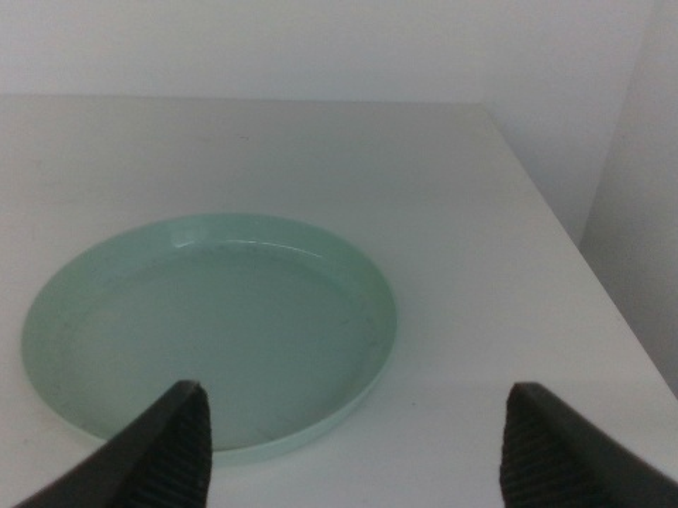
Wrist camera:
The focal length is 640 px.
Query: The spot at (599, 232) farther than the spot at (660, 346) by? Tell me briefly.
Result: The spot at (599, 232) is 4.6 inches farther back.
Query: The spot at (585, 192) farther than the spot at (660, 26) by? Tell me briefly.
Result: The spot at (585, 192) is 4.5 inches farther back.
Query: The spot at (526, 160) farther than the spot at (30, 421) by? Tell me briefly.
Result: The spot at (526, 160) is 15.4 inches farther back.
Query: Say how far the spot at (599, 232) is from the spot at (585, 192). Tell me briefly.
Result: Looks like 1.8 inches.
